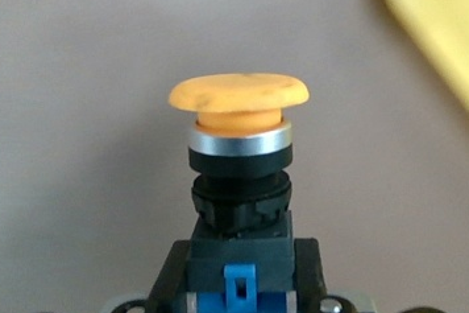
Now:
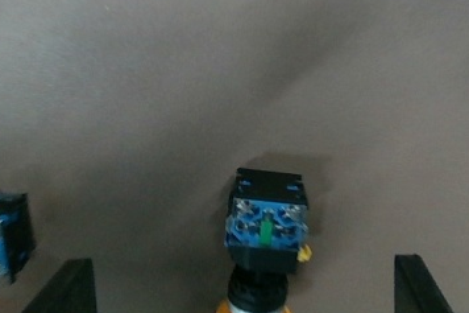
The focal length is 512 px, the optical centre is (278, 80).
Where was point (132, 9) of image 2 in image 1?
out of view
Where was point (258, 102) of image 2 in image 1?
out of view
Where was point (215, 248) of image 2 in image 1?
out of view
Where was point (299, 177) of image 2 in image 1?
out of view
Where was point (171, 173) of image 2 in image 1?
out of view
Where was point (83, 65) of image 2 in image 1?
out of view
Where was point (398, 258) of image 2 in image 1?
on the gripper
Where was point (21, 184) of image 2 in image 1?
out of view
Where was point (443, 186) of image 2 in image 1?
out of view
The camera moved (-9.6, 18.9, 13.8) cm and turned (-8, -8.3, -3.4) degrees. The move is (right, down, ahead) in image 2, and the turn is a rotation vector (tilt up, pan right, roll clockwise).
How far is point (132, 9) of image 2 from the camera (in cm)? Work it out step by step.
In image 1: out of view, so can't triangulate
Depth ≈ 22.7 cm
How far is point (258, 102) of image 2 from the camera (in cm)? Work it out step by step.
In image 1: out of view, so can't triangulate
Depth ≈ 24.1 cm
